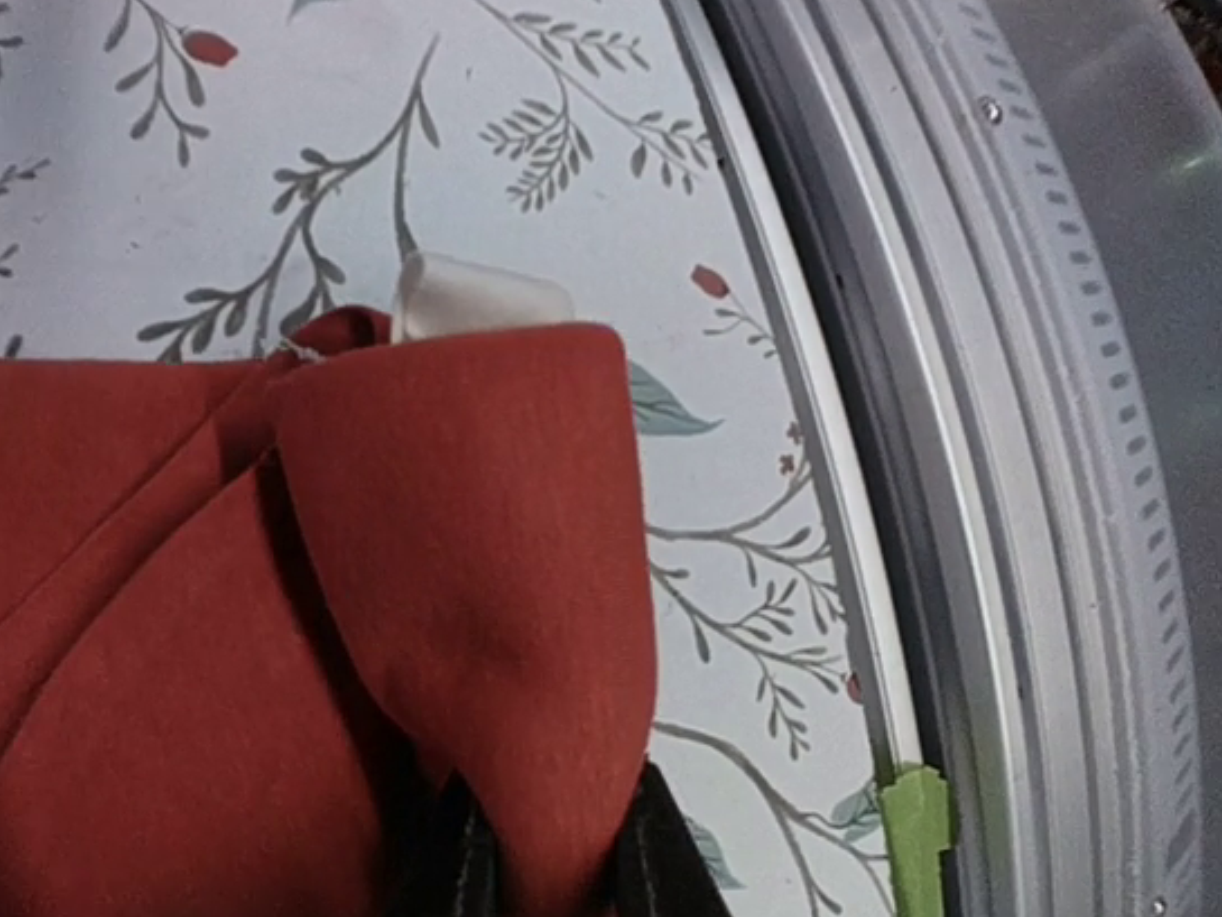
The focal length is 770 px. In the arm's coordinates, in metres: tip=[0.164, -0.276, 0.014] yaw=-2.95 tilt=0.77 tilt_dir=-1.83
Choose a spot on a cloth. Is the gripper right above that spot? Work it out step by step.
Cloth: at (189, 626)
Spot straight below the gripper: (557, 794)
Error right in the image: about -0.048 m
Error up in the image: about 0.021 m
Image right, in the arm's axes = (cos(yaw), sin(yaw)) = (cos(-2.95), sin(-2.95)) = (-0.982, -0.190)
Image up, in the arm's axes = (-sin(yaw), cos(yaw)) = (0.190, -0.982)
Move = error right * image right + error up * image up = -0.048 * (-0.982, -0.190) + 0.021 * (0.190, -0.982) = (0.051, -0.012) m
Goal = tip + move = (0.164, -0.276) + (0.051, -0.012) = (0.215, -0.288) m
Distance to move = sqrt(0.051^2 + (-0.012)^2) = 0.052 m
Lined up (within 0.02 m)? 0.052 >= 0.02, so no
